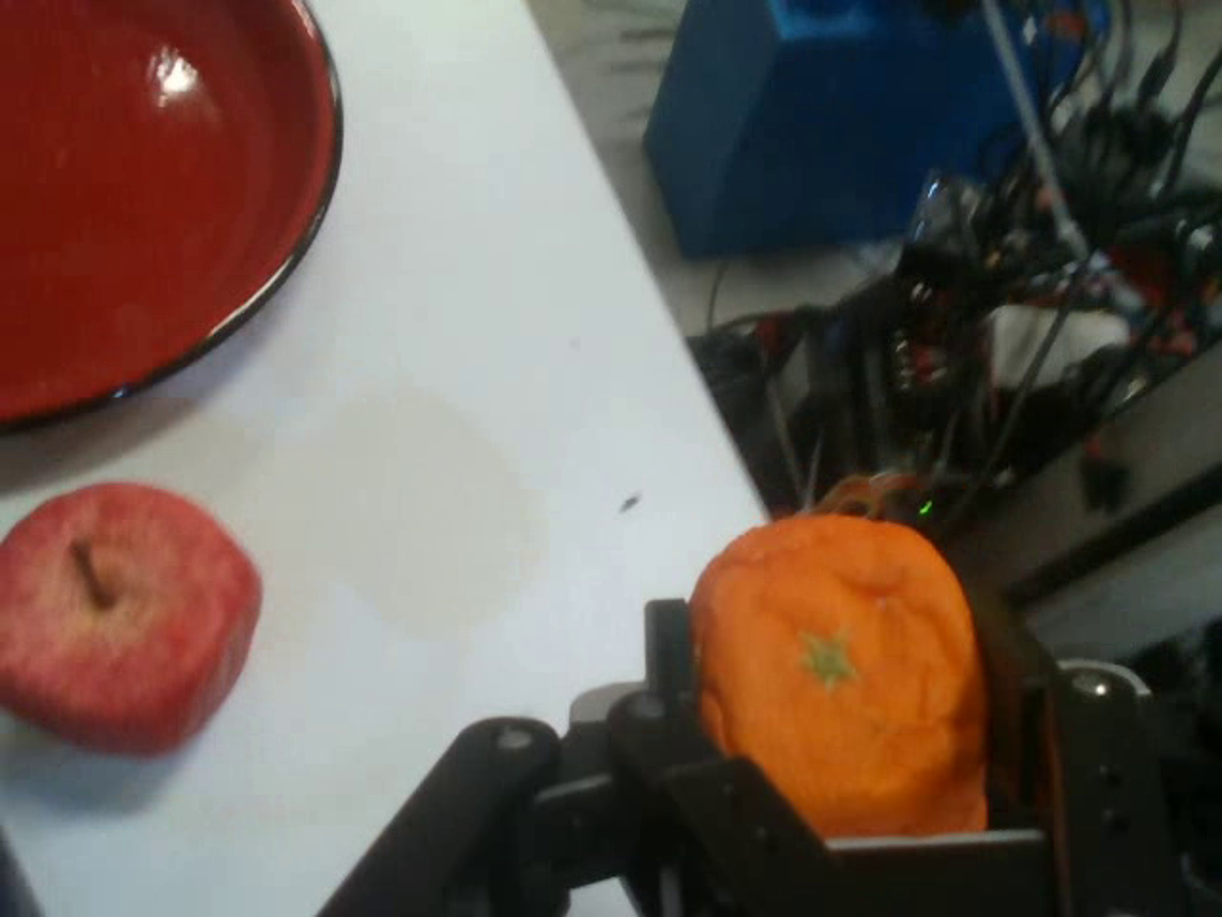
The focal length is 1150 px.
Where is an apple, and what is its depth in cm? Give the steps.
Position in the image: (117, 612)
Edge pixels: (130, 484), (130, 753)
Apparent span = 753 - 484 = 269 px
True span ≈ 6.9 cm
Depth = focal length · true span / apparent span = 1150 · 6.9 / 269 = 29.5 cm
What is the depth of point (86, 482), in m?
0.364
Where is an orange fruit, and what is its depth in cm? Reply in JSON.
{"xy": [839, 669], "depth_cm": 15.7}
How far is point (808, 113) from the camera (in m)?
0.976
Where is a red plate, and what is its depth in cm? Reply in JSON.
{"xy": [134, 191], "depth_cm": 40.5}
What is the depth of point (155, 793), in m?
0.330
